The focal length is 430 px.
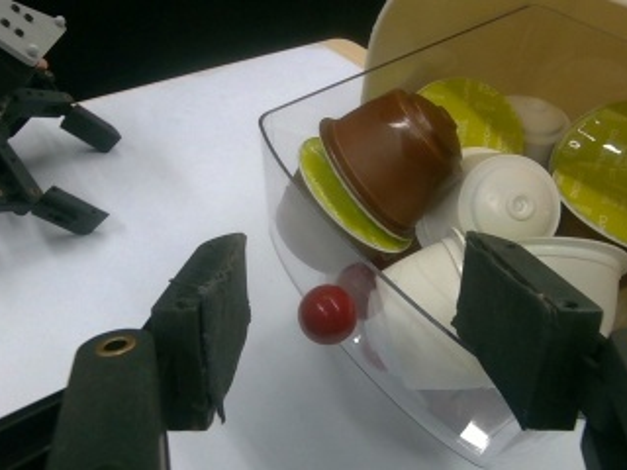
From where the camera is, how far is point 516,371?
0.077 meters

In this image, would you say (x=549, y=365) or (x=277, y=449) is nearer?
(x=549, y=365)

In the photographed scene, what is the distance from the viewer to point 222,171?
359 millimetres

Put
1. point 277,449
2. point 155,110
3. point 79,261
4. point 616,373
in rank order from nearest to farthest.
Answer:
1. point 616,373
2. point 277,449
3. point 79,261
4. point 155,110

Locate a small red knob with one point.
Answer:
(328, 316)

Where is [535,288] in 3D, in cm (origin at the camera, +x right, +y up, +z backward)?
(3.9, -0.9, -7.4)

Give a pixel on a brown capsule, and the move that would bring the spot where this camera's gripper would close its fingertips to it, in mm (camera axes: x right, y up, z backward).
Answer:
(394, 159), offset (22, 36, -52)

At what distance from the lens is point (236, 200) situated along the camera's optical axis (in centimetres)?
33.7

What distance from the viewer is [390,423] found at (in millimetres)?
233

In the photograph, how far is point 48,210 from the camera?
265mm

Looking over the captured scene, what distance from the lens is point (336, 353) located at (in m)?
0.258

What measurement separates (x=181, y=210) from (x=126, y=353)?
0.274 metres

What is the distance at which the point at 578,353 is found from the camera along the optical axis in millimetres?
69

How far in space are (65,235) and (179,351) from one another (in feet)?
0.881

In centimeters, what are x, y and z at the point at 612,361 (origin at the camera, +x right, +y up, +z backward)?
(4.5, -1.9, -6.4)

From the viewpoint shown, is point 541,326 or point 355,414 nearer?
point 541,326

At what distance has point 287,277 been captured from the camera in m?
0.293

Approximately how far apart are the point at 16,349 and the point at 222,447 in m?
0.128

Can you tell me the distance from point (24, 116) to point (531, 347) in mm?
346

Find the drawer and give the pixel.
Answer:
(410, 392)
